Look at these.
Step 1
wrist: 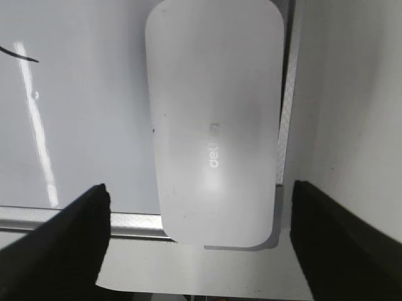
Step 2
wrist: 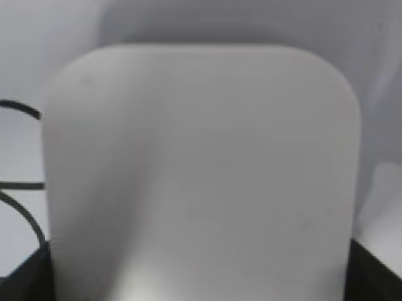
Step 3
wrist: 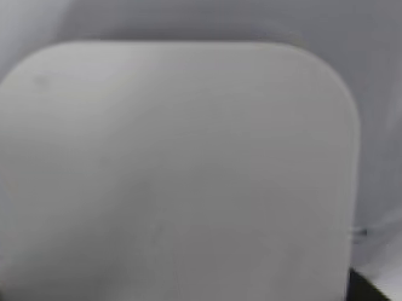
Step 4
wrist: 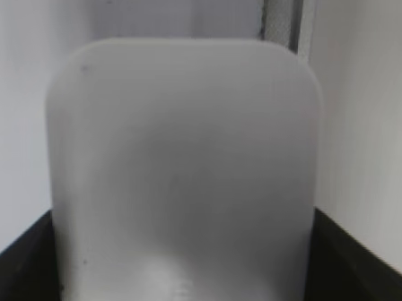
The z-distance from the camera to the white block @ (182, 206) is 0.11 m.
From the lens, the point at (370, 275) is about 0.08 m away.
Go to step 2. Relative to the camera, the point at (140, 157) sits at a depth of 0.10 m.
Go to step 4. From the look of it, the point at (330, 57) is 0.18 m from the camera.
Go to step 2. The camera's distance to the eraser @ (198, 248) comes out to 0.11 m.
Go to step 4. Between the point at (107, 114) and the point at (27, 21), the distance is 0.09 m.
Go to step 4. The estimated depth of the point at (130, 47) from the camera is 0.10 m.
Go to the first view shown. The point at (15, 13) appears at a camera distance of 0.17 m.
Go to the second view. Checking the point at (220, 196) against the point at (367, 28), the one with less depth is the point at (220, 196).
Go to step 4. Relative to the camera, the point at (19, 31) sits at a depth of 0.17 m.
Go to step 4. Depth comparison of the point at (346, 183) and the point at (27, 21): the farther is the point at (346, 183).
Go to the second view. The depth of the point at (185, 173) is 0.10 m.
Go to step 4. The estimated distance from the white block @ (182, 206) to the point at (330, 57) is 0.10 m.
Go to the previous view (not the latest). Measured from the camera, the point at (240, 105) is 0.10 m away.
